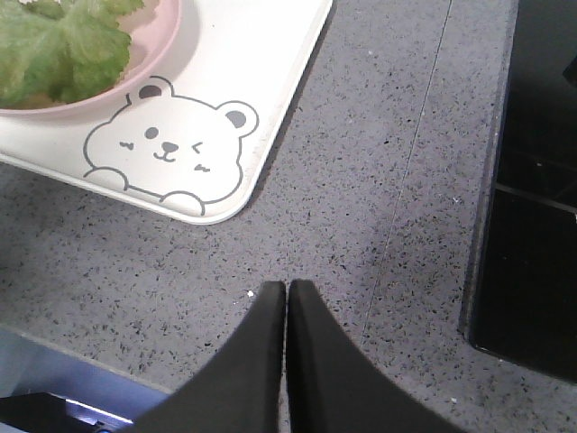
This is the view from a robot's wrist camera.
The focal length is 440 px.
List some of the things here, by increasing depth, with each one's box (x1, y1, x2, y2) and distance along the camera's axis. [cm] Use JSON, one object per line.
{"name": "black stove", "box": [470, 0, 577, 382], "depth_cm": 27.3}
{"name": "white bear cutting board", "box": [0, 0, 332, 224], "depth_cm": 32.2}
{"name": "green lettuce", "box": [0, 0, 143, 107], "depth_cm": 32.4}
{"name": "pink bowl", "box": [0, 0, 183, 118], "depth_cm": 36.1}

